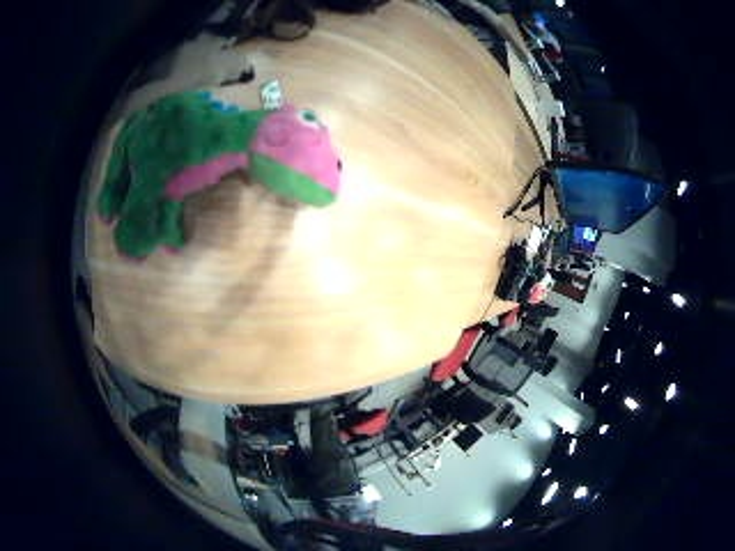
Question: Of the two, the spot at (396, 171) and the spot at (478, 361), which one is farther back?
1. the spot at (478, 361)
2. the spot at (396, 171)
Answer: 1

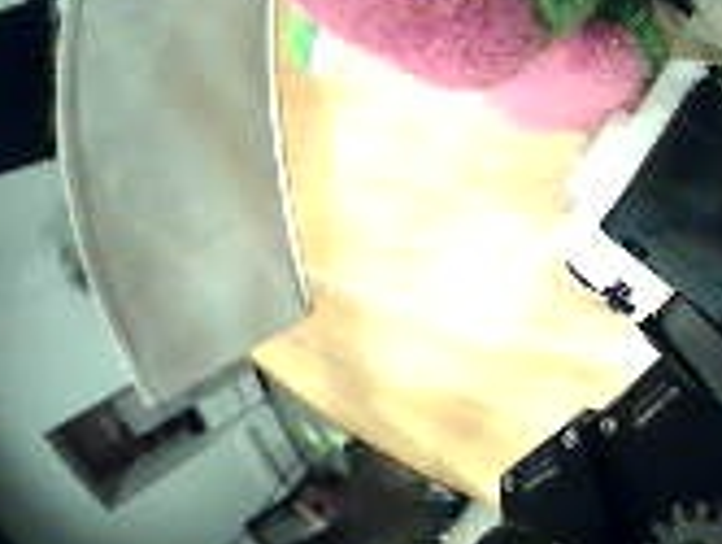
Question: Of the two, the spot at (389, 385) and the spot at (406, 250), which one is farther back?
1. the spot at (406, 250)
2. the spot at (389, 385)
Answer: 2

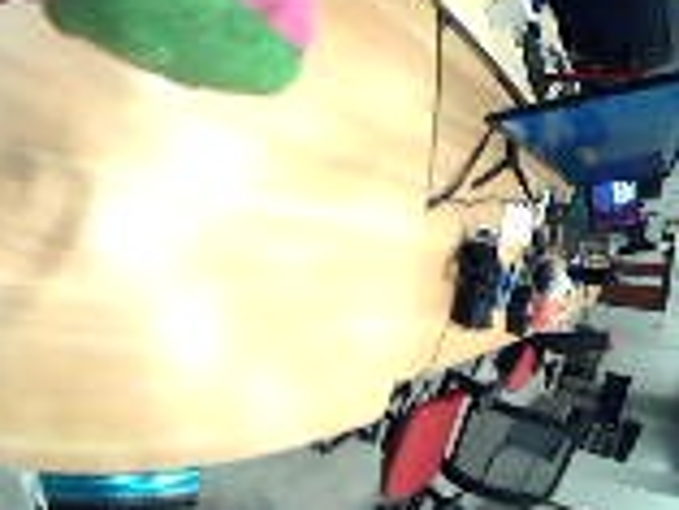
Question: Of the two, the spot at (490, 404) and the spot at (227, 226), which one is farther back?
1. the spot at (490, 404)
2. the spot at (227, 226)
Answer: 1

